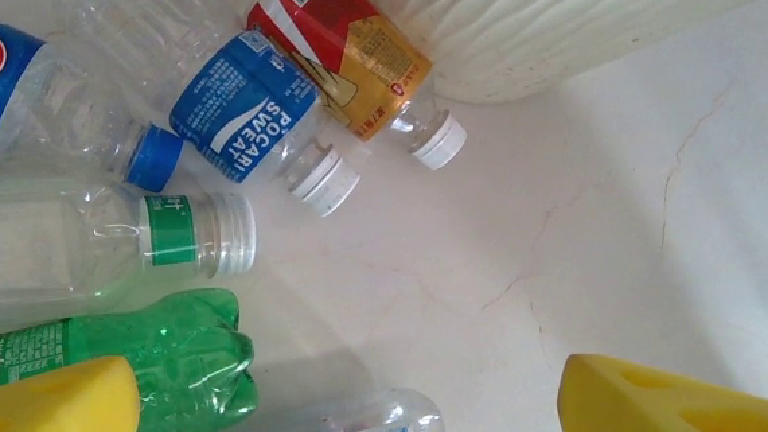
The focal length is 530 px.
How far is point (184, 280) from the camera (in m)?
0.239
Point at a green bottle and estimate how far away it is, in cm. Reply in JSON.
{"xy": [183, 347], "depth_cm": 21.3}
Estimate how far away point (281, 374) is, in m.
0.274
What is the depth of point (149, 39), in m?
0.233
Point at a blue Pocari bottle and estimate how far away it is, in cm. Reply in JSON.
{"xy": [210, 78], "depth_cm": 23.1}
